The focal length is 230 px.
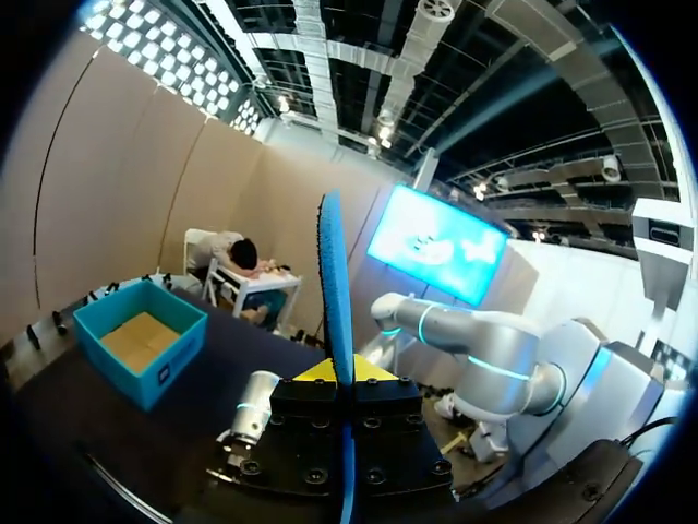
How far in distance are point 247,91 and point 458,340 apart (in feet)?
27.69

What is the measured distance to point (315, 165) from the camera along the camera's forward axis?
2.23 metres

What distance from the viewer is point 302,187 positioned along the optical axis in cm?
227.4

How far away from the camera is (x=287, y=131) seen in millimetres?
6703

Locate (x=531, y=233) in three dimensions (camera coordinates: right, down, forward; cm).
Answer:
(621.9, -116.2, 589.4)

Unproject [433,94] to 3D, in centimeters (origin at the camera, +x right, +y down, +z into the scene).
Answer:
(196.3, -394.2, 389.3)

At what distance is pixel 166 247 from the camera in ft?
6.14

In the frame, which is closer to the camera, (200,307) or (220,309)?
(200,307)

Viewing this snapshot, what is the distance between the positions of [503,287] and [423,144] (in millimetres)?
5306

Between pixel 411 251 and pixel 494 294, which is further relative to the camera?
pixel 494 294

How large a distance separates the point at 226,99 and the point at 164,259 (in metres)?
6.07

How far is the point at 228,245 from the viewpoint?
5.395 feet

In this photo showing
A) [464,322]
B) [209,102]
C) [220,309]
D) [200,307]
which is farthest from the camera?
[209,102]

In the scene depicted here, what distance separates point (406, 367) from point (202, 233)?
2.50 meters

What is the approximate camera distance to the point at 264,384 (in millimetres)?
462

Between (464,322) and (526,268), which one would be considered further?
(526,268)

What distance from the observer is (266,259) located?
240.2cm

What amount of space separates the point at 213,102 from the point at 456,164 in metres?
7.45

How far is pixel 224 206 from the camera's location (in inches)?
90.47

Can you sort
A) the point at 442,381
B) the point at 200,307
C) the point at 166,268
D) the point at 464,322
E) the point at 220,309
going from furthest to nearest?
the point at 442,381, the point at 166,268, the point at 220,309, the point at 200,307, the point at 464,322

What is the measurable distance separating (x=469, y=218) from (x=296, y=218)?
1.65 meters

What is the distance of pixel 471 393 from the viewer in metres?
0.28

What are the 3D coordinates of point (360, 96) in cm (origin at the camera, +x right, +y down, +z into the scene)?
(34.8, -453.6, 490.2)
